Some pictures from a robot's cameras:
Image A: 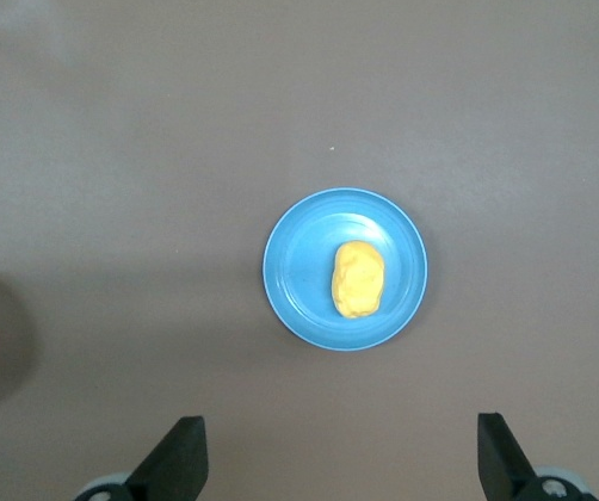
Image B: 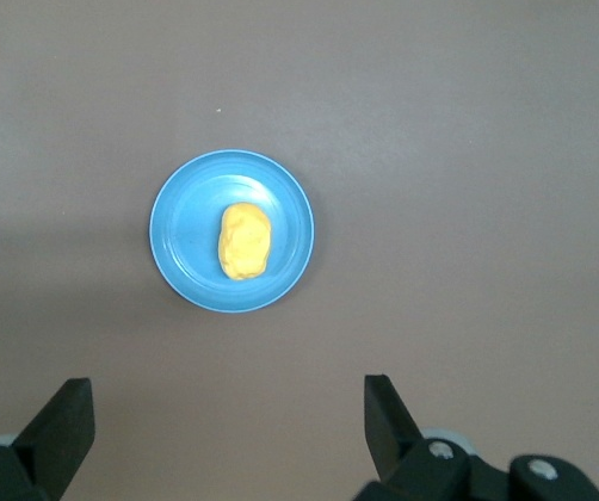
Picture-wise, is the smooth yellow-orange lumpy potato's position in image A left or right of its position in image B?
right

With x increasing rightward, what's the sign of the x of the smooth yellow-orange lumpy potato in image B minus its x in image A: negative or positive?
negative

